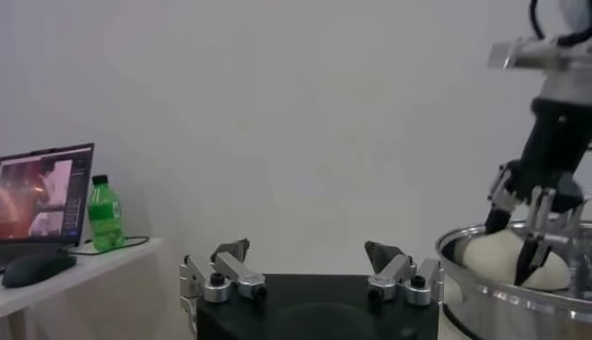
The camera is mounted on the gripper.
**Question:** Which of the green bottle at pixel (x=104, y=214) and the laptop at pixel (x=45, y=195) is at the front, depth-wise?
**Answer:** the green bottle

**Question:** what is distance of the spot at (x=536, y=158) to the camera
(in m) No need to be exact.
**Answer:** 0.32 m

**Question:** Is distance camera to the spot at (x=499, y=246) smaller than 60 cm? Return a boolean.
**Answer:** true

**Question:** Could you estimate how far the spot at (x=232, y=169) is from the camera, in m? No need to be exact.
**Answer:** 0.79 m

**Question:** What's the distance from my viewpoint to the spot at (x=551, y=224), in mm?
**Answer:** 292 mm

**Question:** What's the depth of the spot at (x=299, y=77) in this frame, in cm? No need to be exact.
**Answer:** 72 cm

